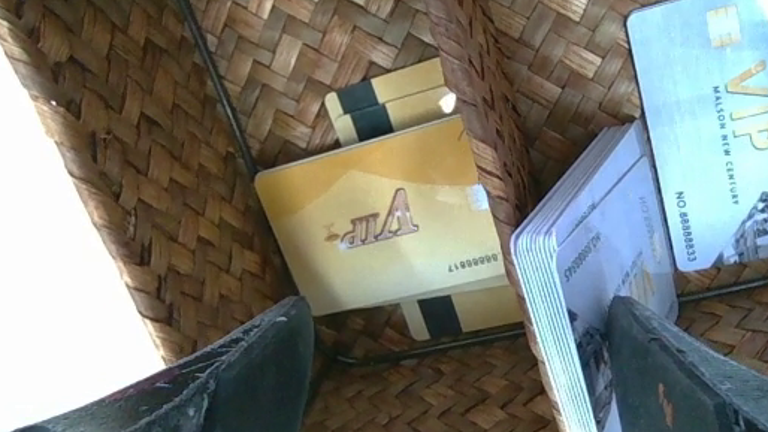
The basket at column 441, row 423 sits 2.5 inches from the gripper's fingertips.
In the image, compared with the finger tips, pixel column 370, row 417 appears lower.
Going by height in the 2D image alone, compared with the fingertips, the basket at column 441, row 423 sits lower.
